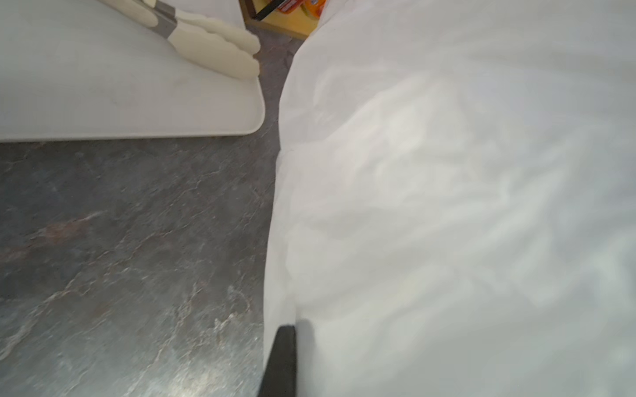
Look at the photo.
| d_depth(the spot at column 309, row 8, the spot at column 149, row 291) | 20.2 cm |
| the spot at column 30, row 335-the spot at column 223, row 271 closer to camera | The spot at column 30, row 335 |
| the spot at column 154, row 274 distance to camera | 19.8 cm |
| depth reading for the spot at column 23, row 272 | 14.6 cm |
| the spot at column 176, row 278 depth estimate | 21.0 cm |
